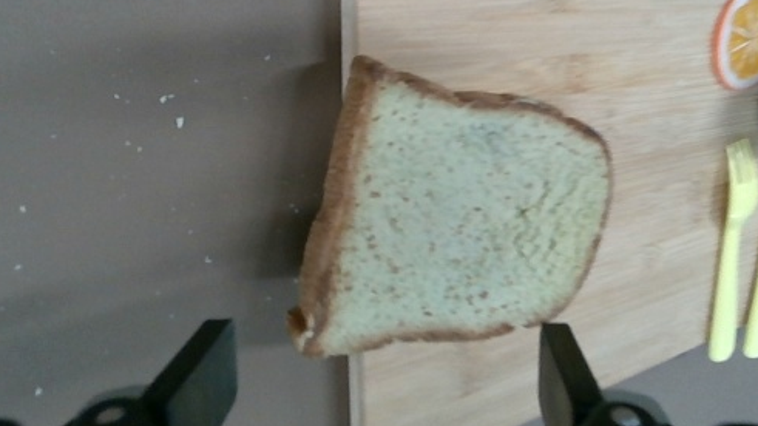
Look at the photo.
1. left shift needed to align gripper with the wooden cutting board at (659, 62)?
No
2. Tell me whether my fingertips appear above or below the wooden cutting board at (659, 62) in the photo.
In the photo, the fingertips are below the wooden cutting board at (659, 62).
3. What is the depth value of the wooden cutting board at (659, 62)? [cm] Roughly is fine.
Maybe 30 centimetres.
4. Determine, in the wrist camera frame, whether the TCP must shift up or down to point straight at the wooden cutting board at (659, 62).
Direction: up.
